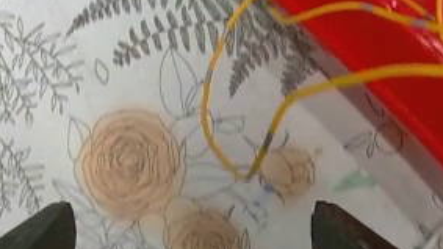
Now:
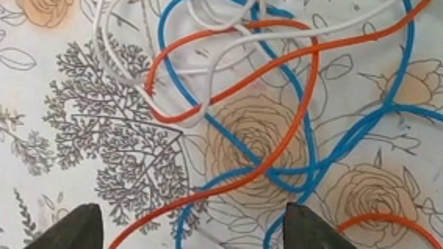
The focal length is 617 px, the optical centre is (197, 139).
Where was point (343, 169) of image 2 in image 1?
out of view
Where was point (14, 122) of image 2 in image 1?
out of view
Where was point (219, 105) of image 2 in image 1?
out of view
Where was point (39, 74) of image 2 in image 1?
out of view
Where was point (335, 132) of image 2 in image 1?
out of view
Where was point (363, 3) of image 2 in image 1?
out of view
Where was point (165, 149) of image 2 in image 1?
out of view
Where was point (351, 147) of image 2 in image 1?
out of view
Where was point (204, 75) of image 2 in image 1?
out of view
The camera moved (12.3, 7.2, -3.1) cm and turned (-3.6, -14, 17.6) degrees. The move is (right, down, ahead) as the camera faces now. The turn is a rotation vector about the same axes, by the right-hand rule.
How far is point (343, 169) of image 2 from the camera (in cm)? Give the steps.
Match in image 1: out of view, so can't triangulate
Depth by eye: about 19.5 cm
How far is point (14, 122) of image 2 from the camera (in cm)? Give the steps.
Match in image 1: out of view, so can't triangulate
Depth by eye: about 25.7 cm
